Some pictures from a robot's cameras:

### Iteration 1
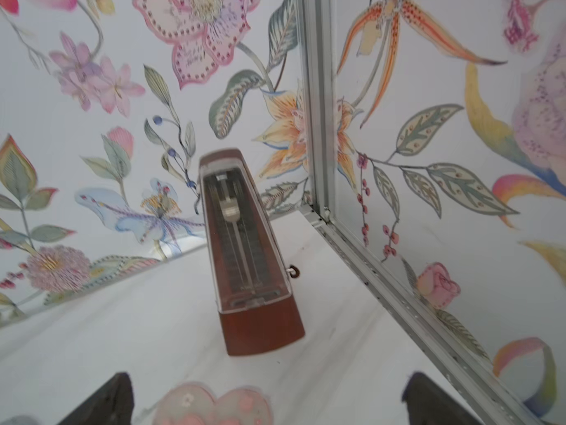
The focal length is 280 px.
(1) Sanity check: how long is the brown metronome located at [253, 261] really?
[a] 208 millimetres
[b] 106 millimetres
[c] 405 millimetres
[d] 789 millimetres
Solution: a
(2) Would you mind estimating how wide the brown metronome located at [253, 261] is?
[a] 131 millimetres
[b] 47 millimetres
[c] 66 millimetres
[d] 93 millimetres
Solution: c

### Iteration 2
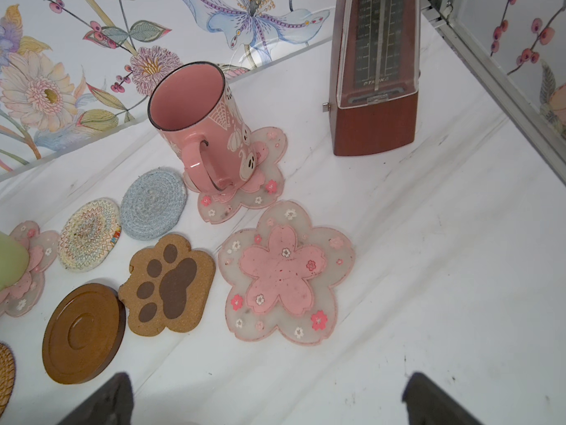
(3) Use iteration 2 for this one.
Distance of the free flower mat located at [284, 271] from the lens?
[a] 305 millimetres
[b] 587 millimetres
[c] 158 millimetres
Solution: a
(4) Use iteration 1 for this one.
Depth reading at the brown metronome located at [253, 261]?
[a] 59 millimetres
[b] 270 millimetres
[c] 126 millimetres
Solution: b
